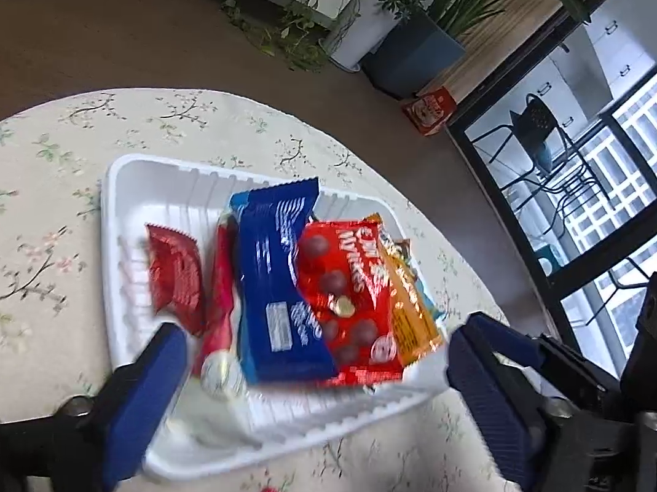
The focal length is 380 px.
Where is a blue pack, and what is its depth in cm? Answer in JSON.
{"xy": [276, 276], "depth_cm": 23.0}
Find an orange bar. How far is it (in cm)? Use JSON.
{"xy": [410, 313], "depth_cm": 28.7}
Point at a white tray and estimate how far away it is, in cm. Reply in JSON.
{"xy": [125, 178], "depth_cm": 23.9}
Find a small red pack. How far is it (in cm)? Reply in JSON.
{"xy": [174, 276], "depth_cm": 22.7}
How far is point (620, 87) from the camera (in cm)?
267.9
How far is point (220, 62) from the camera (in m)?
1.406
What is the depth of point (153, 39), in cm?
122.0
